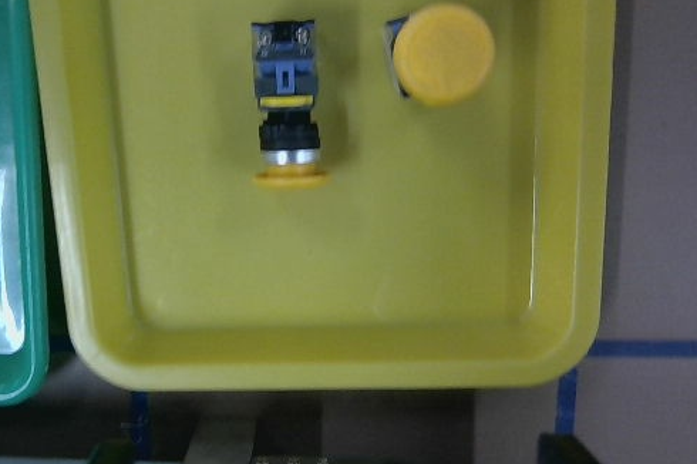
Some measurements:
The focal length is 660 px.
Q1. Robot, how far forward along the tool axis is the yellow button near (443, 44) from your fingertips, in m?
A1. Estimated 0.109 m.

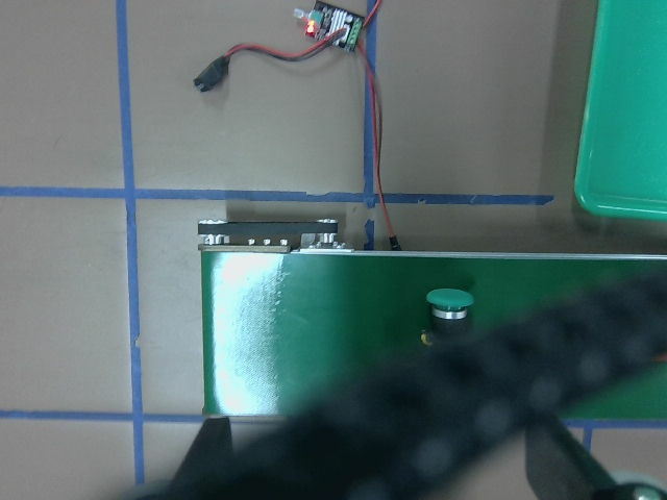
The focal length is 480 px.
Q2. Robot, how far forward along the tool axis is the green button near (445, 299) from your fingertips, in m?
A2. Estimated 0.247 m.

